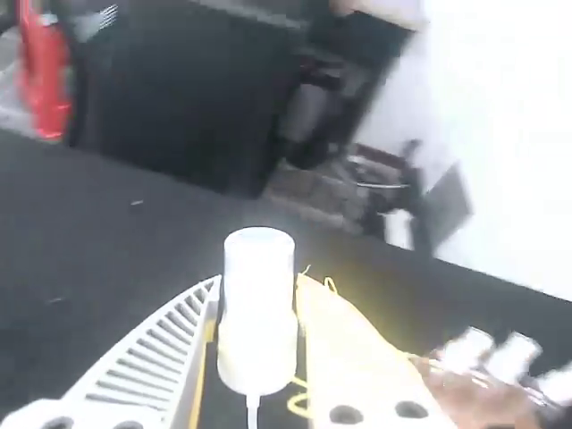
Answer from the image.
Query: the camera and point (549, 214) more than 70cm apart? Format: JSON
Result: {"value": true}
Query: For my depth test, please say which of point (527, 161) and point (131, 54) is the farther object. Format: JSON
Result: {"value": "point (527, 161)"}
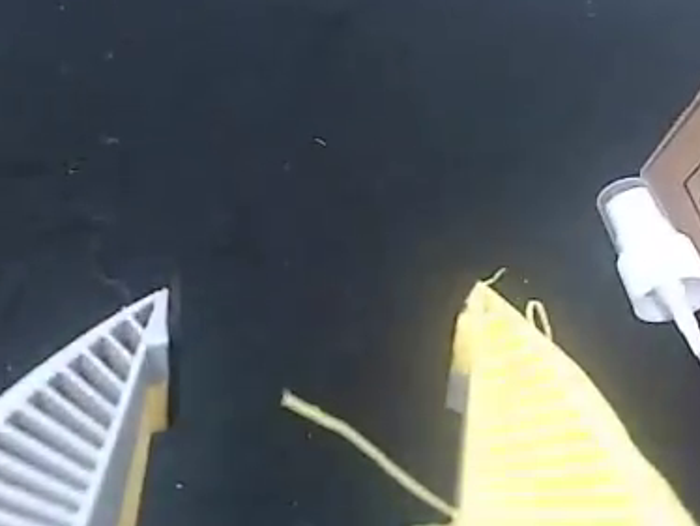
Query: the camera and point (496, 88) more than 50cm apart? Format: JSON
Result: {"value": false}
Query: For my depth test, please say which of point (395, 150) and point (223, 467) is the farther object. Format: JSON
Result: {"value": "point (395, 150)"}
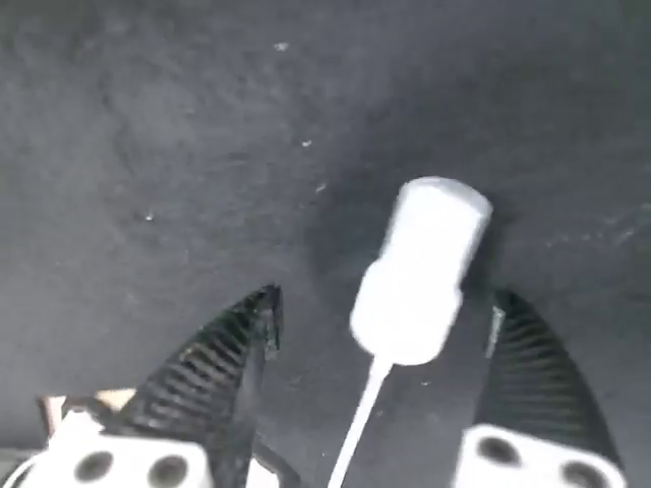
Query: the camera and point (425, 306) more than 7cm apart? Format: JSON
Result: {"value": true}
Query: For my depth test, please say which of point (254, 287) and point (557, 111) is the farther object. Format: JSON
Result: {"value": "point (254, 287)"}
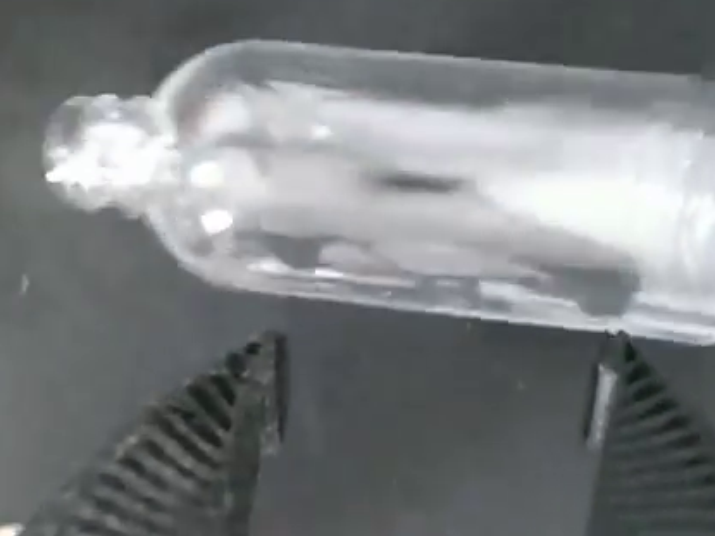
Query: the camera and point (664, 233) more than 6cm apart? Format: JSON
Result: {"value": true}
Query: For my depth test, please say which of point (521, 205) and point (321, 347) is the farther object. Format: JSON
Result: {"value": "point (321, 347)"}
